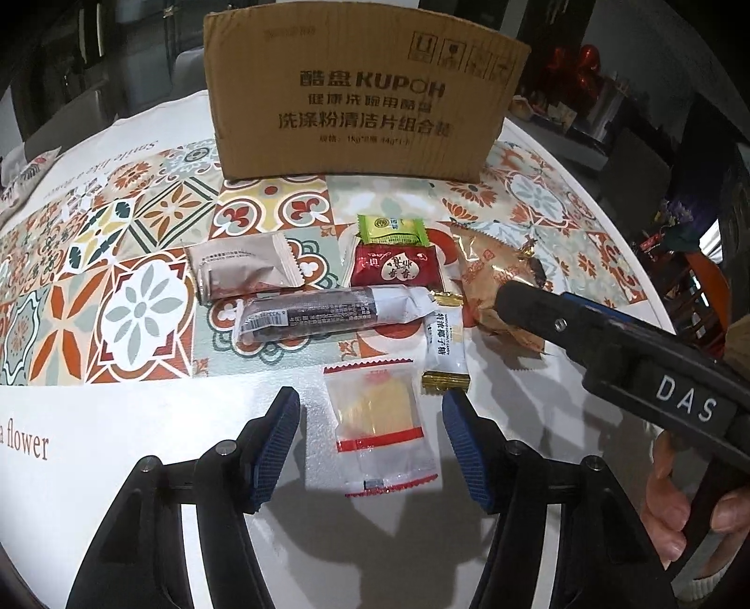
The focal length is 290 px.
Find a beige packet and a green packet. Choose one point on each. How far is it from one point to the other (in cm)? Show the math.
Beige packet: pixel (244, 272), depth ≈ 14.1 cm
Green packet: pixel (392, 230), depth ≈ 17.8 cm
Offset across the image ≈ 8.6 cm
Depth offset = 17.8 − 14.1 = 3.7 cm
Distance = √(offset across the image² + depth offset²) = √(8.6² + 3.7²) = 9.4 cm
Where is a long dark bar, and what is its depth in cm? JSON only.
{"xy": [324, 314], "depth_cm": 13.9}
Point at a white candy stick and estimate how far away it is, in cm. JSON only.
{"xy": [443, 352], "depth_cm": 14.4}
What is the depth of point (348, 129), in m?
0.184
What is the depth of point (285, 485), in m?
0.111
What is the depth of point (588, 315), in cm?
7.9
